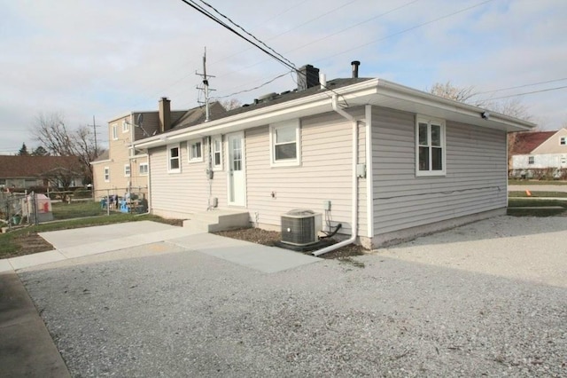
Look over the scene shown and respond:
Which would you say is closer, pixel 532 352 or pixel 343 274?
pixel 532 352

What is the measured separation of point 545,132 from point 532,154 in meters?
6.93

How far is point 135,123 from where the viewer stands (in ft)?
78.6

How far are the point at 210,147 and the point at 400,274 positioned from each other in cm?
763

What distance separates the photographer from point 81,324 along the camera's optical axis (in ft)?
12.8

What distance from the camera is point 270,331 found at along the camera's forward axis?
11.8 feet

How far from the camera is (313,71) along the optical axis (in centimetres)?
1127

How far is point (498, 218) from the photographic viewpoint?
11.3 metres

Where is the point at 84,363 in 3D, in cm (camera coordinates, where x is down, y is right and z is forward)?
(146, -167, 307)

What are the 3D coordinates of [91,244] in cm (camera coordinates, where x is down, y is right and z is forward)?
(129, -447, 853)

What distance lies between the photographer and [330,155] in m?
7.86

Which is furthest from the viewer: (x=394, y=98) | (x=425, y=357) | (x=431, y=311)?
(x=394, y=98)

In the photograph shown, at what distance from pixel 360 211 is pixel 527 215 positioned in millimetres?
7946

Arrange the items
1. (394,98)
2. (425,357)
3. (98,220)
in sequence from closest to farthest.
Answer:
(425,357) → (394,98) → (98,220)

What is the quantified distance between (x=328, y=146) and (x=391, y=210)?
189 cm

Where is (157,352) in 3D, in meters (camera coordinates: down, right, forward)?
(1.44, -1.11, 3.22)

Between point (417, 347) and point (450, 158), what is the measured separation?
733 cm

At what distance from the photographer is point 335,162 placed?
25.5 feet

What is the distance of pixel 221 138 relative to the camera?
1105 cm

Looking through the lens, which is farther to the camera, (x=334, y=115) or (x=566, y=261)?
(x=334, y=115)

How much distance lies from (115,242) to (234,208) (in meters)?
3.31

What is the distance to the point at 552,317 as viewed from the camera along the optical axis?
374cm

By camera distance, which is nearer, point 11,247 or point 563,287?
point 563,287
